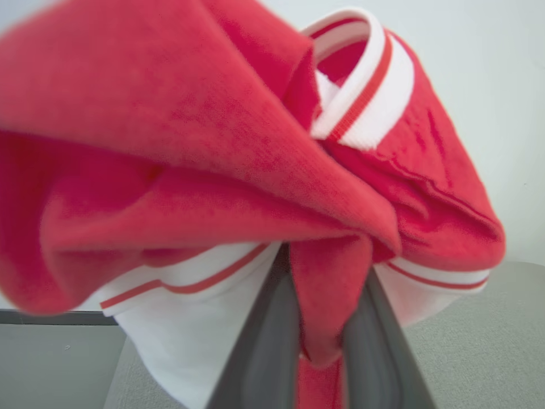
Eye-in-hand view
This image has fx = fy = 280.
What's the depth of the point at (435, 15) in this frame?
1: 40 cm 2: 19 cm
1: 40 cm

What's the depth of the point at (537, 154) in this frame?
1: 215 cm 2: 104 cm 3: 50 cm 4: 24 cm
3: 50 cm

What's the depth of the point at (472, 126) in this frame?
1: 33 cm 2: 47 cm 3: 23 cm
2: 47 cm

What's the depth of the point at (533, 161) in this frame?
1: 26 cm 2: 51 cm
2: 51 cm

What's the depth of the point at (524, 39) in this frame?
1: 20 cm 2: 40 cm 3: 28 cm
2: 40 cm

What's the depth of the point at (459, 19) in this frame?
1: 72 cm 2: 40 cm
2: 40 cm

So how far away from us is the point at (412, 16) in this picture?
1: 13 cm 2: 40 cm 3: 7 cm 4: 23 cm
2: 40 cm

